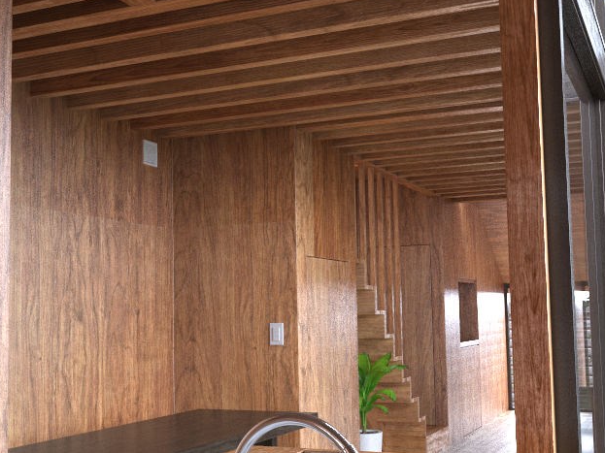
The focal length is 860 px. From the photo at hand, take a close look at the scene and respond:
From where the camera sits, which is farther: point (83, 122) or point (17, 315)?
point (83, 122)

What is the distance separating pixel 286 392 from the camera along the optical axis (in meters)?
4.89

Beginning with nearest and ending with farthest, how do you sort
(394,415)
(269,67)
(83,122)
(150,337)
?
(269,67), (83,122), (150,337), (394,415)

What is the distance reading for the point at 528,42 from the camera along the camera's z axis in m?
2.43

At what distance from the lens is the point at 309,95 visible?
4.50 m

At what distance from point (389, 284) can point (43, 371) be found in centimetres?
319

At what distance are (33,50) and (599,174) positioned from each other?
271 cm

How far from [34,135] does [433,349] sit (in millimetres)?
5346

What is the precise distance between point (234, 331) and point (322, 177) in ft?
3.64

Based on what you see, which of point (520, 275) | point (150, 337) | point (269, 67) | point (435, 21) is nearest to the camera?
point (520, 275)

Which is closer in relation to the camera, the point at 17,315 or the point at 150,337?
the point at 17,315

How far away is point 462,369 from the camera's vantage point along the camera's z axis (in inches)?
334

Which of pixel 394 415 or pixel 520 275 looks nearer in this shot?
pixel 520 275

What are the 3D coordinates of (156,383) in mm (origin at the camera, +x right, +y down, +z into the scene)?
(-854, 922, 5021)

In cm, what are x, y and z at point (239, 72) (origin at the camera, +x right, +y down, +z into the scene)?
(-30, -72, 403)

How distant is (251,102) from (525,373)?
242 centimetres

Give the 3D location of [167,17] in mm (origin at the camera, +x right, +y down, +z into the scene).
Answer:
(-502, -776, 3212)

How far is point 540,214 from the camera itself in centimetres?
238

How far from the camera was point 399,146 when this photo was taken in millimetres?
5668

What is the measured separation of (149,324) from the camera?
16.3 ft

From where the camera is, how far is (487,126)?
5162mm

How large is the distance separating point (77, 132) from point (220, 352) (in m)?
1.54

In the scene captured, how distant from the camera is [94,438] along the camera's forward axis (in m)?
3.56
